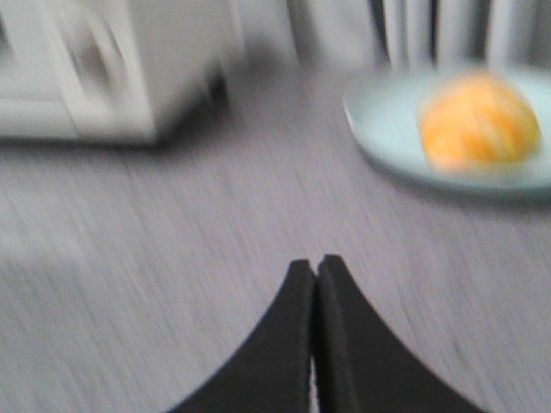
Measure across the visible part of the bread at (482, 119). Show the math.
True size ≈ 7.7 cm
Opposite edges: (420, 130), (532, 111)
Apparent size = √((532 − 420)² + (130 − 111)²) = 114 px
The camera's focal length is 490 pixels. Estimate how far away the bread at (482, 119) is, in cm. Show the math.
Distance = focal length × true size / apparent size = 490 × 7.7 / 114 = 33.1 cm
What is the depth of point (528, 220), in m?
0.303
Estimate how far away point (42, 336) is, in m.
0.233
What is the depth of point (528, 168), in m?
0.353
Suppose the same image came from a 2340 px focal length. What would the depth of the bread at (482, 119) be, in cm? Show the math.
Distance = focal length × true size / apparent size = 2340 × 7.7 / 114 = 158.1 cm
